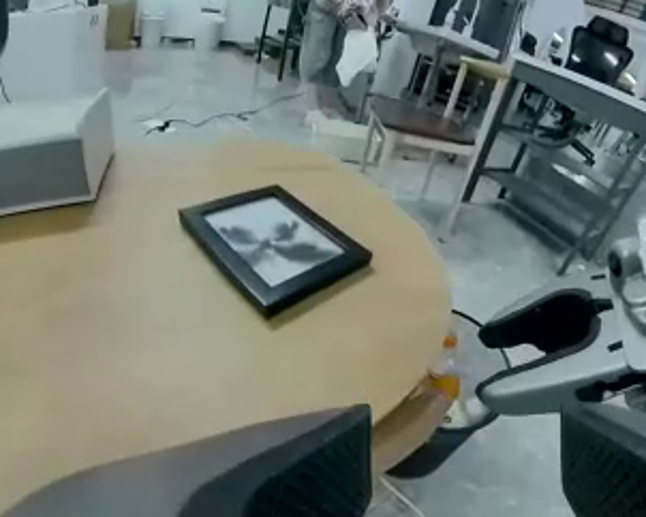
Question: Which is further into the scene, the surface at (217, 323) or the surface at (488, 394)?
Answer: surface at (217, 323)

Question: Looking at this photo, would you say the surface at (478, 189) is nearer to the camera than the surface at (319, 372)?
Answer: No

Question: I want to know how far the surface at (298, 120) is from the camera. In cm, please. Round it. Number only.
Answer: 220

